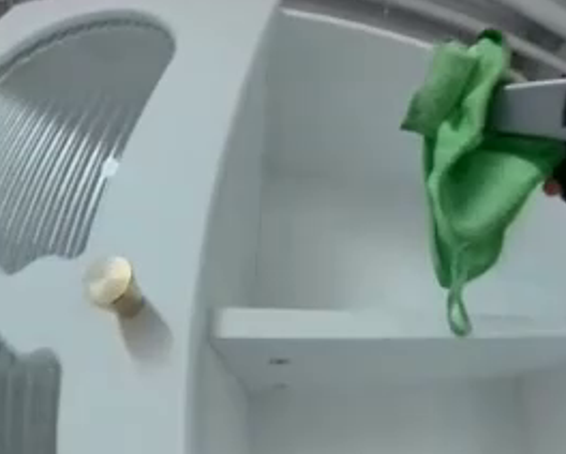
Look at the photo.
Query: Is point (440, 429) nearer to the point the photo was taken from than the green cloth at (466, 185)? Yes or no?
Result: No.
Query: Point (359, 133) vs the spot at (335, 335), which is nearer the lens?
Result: The spot at (335, 335).
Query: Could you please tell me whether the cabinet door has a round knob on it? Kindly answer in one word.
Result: Yes
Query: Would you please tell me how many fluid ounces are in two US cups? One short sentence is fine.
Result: There are 16 US fluid ounces in two US cups.
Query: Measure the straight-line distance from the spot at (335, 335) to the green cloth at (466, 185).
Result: 12.0 cm.
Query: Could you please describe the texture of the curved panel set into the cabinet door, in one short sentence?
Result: The curved panel has a ribbed texture with parallel ridges.
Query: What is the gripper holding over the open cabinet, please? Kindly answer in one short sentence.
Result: The gripper is holding a green cloth over the open cabinet.
